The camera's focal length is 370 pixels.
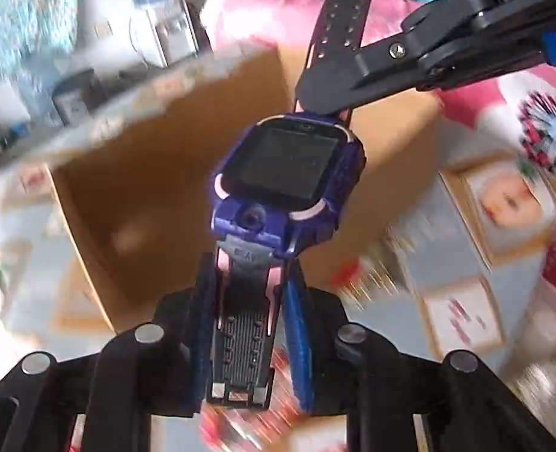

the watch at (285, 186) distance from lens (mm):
111
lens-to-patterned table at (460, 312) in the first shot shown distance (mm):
276
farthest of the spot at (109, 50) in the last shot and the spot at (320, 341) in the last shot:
spot at (109, 50) in the last shot
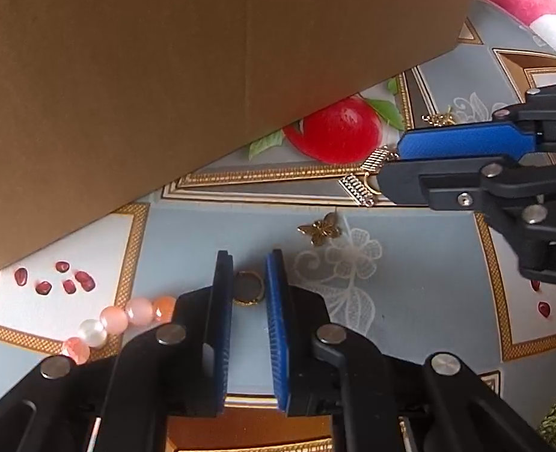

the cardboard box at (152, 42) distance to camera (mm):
89
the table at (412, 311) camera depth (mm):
130
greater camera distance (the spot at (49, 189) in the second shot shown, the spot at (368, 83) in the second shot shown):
spot at (368, 83) in the second shot shown
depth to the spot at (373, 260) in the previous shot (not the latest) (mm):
328
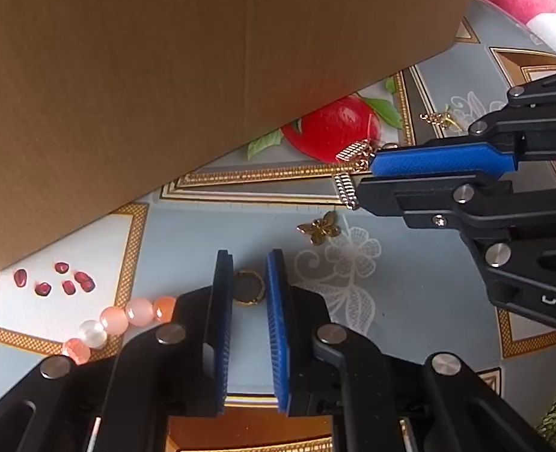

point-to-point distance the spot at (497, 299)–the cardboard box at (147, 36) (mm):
120
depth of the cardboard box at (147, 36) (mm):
87
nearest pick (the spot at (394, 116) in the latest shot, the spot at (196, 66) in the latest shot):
spot at (196, 66) in the latest shot
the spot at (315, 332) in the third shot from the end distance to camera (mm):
95
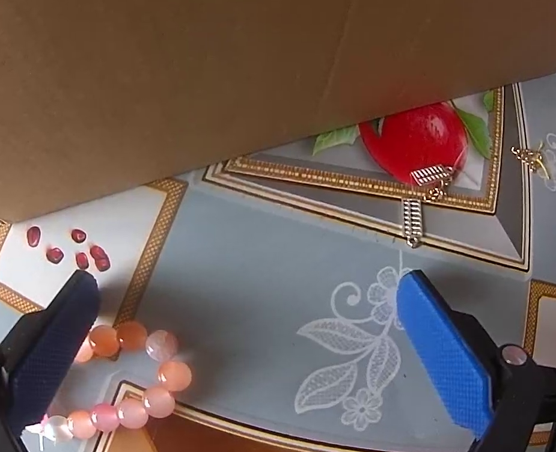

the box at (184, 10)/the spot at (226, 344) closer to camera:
box at (184, 10)
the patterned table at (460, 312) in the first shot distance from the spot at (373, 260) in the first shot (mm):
93
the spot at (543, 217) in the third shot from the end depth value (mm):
77
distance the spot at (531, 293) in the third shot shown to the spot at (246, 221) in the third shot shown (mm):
105
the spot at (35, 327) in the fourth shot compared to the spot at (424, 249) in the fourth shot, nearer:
spot at (35, 327) in the fourth shot
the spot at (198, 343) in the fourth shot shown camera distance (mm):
113
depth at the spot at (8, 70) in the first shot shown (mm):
1492
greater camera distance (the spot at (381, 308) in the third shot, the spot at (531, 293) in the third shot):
spot at (381, 308) in the third shot
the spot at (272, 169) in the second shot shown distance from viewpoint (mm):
158
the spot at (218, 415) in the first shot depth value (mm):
255
